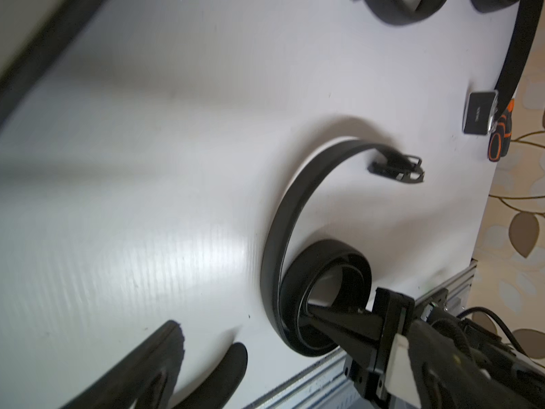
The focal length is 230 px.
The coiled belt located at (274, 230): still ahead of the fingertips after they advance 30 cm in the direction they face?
No
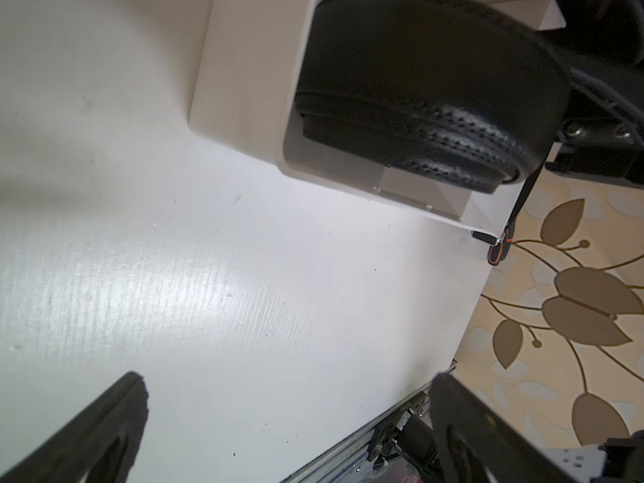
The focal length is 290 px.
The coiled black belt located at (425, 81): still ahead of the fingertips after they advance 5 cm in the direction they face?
No
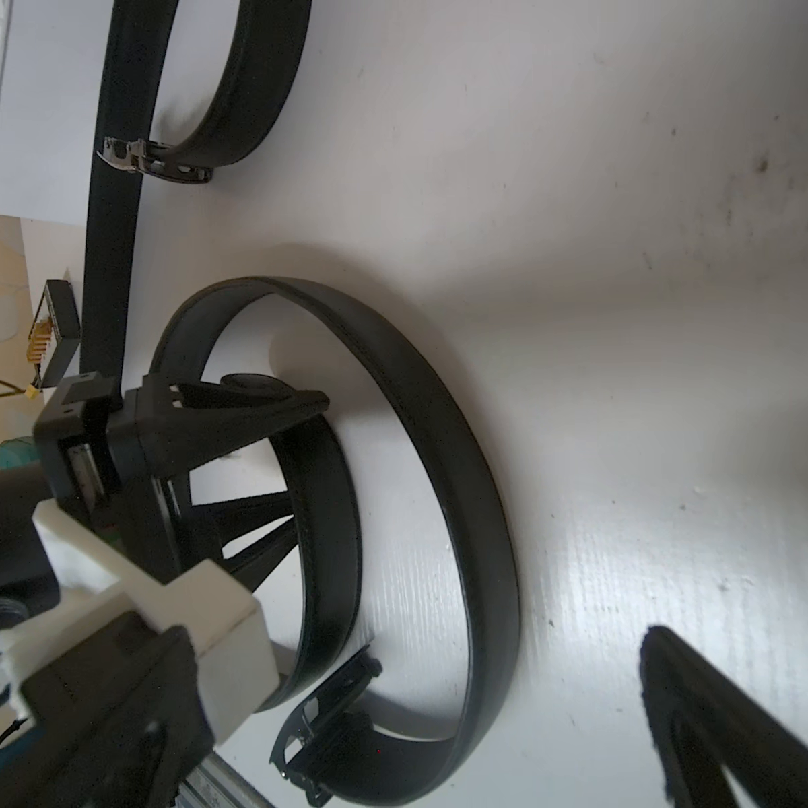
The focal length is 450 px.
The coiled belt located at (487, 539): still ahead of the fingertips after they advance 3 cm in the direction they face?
Yes
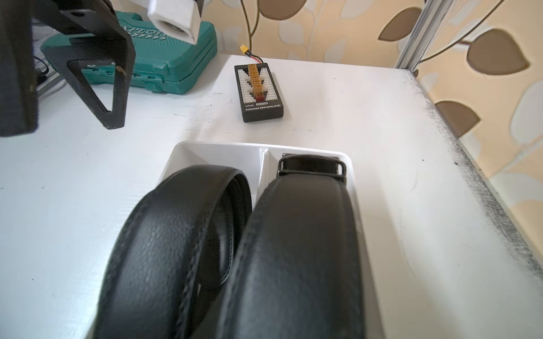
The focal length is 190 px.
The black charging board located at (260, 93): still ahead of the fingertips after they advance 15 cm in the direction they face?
Yes
